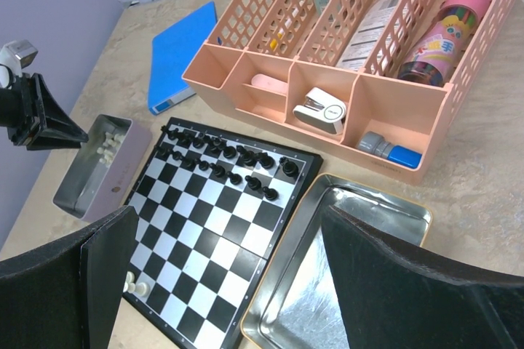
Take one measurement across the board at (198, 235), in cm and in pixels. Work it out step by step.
True span ≈ 28.0 cm
Opposite edges: (156, 326), (245, 136)
Span in the image = √((245 − 156)² + (326 − 136)²) = 210 px
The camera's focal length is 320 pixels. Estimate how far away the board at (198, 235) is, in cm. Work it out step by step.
Distance = focal length × true span / span in the image = 320 × 28.0 / 210 = 42.7 cm
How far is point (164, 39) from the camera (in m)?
0.668
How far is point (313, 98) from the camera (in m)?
0.376
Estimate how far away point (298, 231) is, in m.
0.363
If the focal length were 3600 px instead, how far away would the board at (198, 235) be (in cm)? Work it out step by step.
Distance = focal length × true span / span in the image = 3600 × 28.0 / 210 = 480.0 cm
